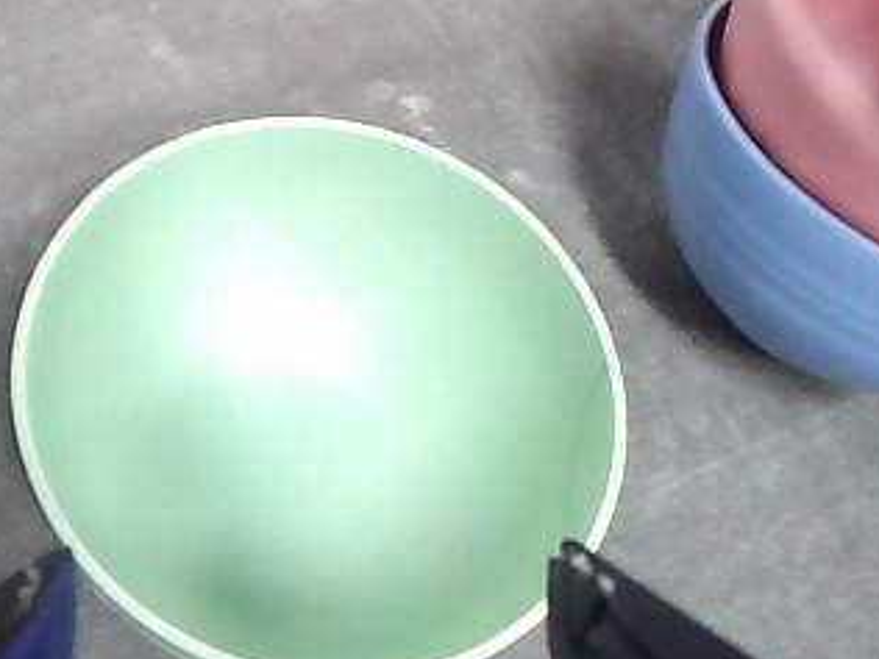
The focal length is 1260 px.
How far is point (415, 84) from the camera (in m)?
0.45
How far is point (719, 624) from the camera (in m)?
0.38
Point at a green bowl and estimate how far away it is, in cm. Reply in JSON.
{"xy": [315, 385], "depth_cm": 37.8}
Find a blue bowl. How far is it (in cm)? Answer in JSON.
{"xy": [816, 290], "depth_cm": 33.0}
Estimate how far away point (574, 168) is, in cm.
44.7
